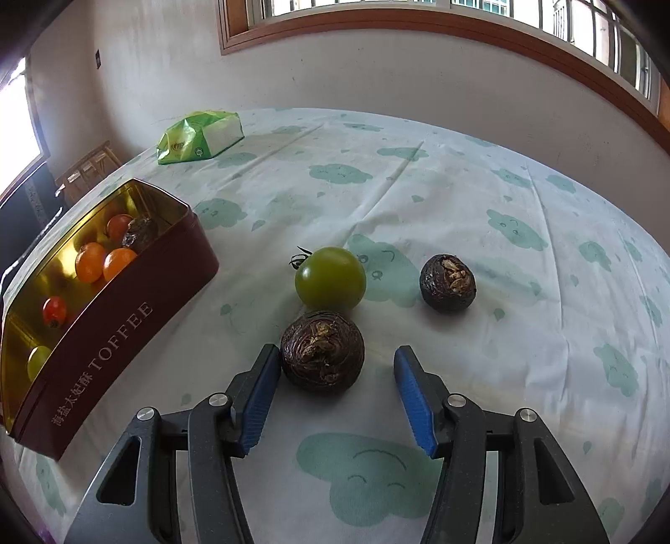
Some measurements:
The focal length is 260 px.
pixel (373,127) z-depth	14.4 in
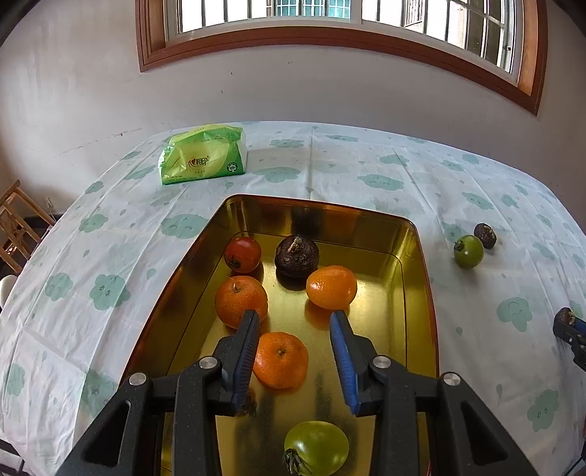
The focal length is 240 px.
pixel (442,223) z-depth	10.8 in
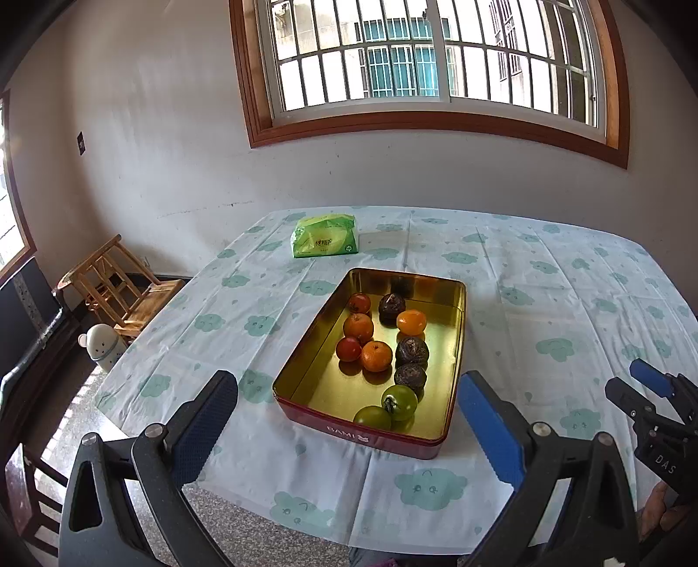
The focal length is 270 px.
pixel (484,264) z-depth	18.4 in
